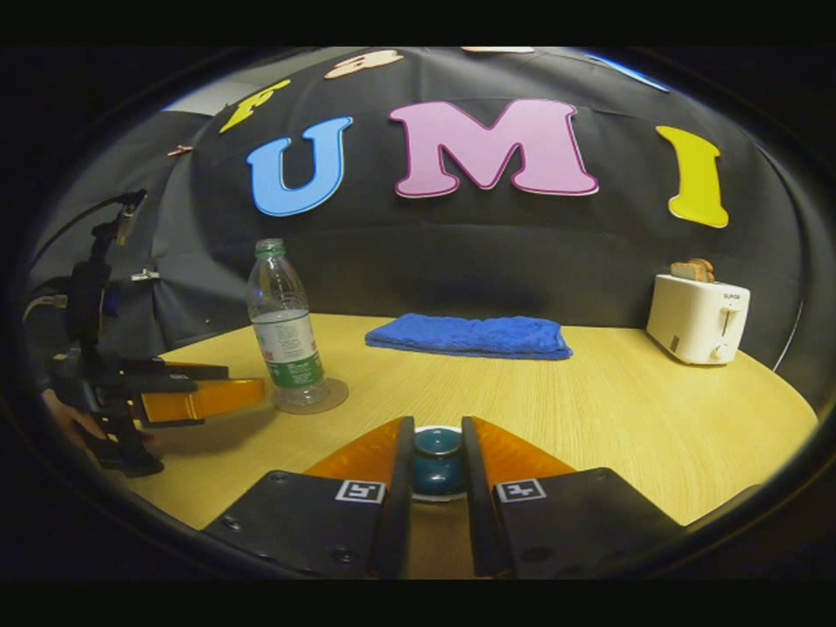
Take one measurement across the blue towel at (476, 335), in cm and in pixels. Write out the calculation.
True span ≈ 35.2 cm
Edges: (369, 331), (563, 339)
Span in the image = √((563 − 369)² + (339 − 331)²) = 194 px
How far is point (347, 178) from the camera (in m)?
0.522
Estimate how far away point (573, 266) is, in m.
0.494
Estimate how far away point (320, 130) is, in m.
0.484
